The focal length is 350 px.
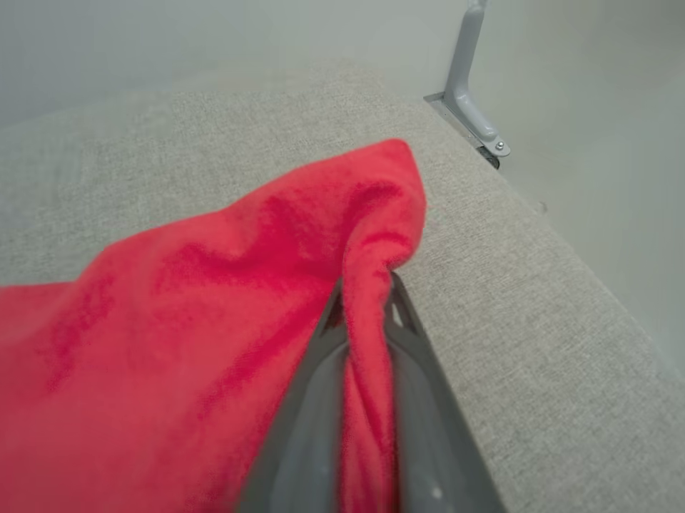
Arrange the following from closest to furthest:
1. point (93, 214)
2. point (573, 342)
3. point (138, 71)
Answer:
1. point (573, 342)
2. point (93, 214)
3. point (138, 71)

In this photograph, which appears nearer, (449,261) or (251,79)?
(449,261)

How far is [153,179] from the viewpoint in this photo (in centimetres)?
20.1

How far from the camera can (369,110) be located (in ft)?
0.841

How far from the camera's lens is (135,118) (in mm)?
235

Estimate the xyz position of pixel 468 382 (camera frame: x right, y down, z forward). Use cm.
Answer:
(5.3, 5.4, 14.7)

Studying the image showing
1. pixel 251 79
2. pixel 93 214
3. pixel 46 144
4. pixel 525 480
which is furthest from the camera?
pixel 251 79

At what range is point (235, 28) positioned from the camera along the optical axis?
48.6cm

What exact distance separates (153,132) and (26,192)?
0.077 m

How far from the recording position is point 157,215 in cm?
18.6

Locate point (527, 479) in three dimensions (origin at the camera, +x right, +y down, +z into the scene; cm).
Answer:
(7.0, 8.5, 12.9)

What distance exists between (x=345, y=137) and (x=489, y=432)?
0.186 m

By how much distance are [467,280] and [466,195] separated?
0.203 feet

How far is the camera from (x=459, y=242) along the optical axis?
18.9 centimetres

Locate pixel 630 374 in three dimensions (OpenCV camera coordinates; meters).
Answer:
(0.133, 0.055, 0.155)

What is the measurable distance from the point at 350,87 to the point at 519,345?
8.73 inches

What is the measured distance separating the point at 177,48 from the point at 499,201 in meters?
0.466

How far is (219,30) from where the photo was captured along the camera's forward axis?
0.479 m

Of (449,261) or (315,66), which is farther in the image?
(315,66)

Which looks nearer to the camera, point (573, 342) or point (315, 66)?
point (573, 342)

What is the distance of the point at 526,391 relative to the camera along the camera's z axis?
0.147 m

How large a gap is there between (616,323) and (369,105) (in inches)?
8.18

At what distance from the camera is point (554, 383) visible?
150 millimetres
